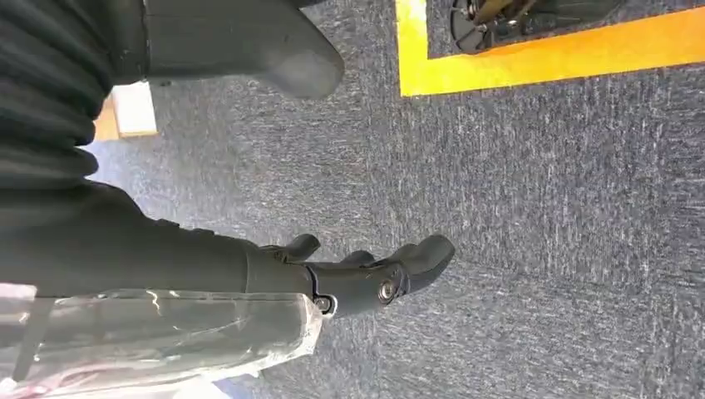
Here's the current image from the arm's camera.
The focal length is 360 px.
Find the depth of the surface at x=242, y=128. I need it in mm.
1018 mm

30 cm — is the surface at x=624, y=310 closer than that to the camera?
No

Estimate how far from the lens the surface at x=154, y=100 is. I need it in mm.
1314 mm

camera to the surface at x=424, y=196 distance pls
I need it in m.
0.693 m

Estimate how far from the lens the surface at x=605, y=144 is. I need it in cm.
49.1 cm

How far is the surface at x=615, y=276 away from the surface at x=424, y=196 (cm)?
32.4 cm

